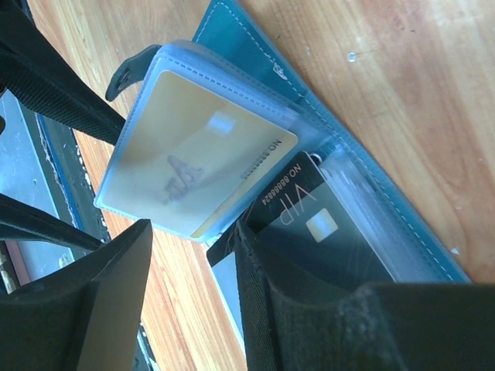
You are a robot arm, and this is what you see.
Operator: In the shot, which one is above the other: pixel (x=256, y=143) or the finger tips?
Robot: pixel (x=256, y=143)
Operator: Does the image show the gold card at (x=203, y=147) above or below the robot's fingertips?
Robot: above
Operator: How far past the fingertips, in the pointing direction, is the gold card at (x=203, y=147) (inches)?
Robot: 0.4 in
